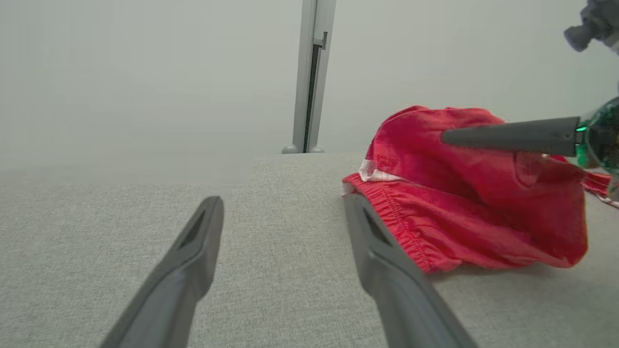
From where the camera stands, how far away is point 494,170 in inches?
9.10

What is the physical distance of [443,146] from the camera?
0.250 metres

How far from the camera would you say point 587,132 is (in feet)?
0.628

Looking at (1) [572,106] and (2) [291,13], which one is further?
(1) [572,106]

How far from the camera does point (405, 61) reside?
72.9 centimetres

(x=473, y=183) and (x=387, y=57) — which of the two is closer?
(x=473, y=183)

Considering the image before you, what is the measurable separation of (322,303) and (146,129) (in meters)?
0.629

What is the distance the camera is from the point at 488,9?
2.322ft

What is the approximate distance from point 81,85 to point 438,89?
810mm

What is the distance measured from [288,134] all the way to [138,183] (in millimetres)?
464

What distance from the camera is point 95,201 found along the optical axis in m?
0.301

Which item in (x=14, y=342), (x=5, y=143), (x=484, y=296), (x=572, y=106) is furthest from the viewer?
(x=572, y=106)

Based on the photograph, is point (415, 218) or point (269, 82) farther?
point (269, 82)

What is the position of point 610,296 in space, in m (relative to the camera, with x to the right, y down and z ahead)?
(0.245, 0.100, 0.248)

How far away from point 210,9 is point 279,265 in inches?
21.98

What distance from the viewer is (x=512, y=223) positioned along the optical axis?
0.246 meters

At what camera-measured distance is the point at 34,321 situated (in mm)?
181

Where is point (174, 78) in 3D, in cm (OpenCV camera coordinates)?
(-28.6, -20.4, 64.2)

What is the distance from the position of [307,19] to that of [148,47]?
1.087 feet

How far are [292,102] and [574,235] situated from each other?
593mm

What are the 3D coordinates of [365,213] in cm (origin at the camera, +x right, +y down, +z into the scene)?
(1.7, 1.2, 9.7)

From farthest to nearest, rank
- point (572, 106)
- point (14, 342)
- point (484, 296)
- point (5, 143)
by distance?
point (572, 106), point (5, 143), point (484, 296), point (14, 342)

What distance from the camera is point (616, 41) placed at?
0.600 ft
